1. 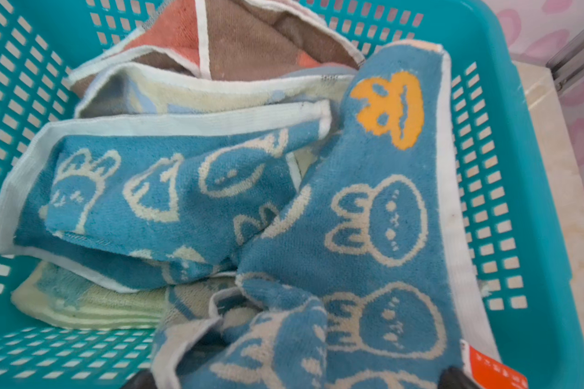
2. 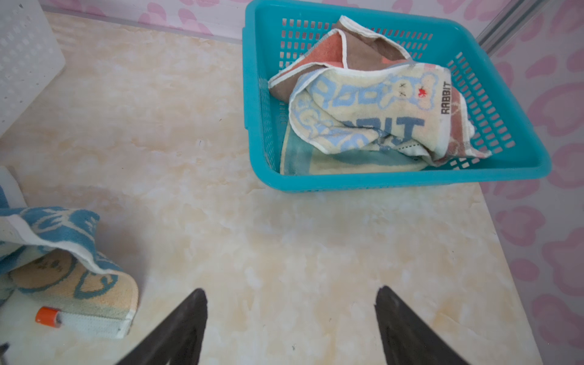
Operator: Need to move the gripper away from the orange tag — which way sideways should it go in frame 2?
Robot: right
